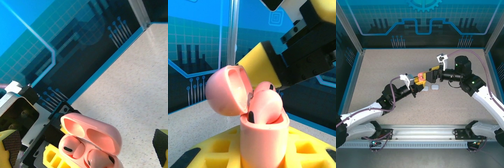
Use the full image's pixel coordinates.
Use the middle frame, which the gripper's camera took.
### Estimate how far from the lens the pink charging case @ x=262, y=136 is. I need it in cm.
approx. 4.9 cm

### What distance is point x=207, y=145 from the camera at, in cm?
approx. 6.3 cm

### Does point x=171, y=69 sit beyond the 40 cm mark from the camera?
yes

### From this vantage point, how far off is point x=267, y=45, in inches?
approx. 6.4 in

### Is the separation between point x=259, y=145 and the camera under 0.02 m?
no

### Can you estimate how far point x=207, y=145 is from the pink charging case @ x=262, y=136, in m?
approx. 0.029 m

